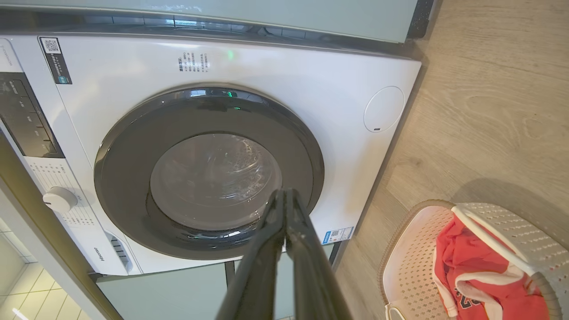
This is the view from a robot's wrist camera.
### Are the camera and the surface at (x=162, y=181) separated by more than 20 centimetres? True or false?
true

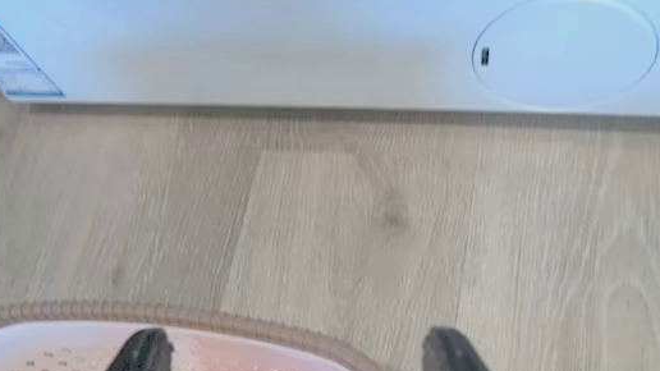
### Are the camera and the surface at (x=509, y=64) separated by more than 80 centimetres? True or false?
false

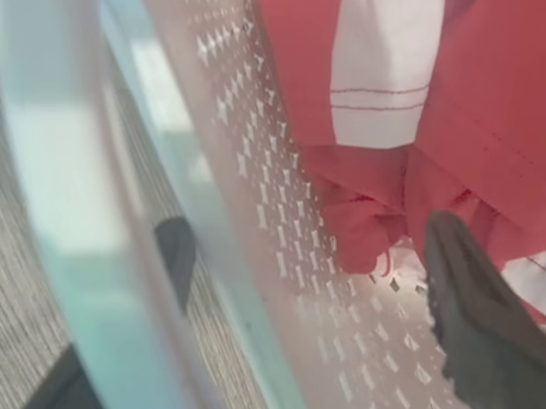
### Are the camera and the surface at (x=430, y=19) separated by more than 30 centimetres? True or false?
false

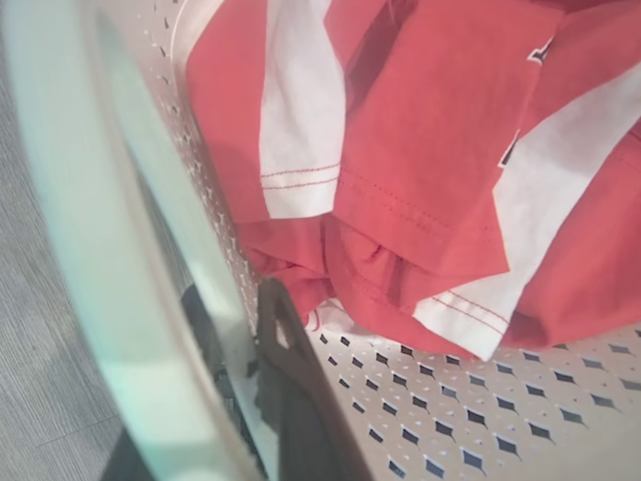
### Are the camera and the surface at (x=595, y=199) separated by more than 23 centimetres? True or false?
false

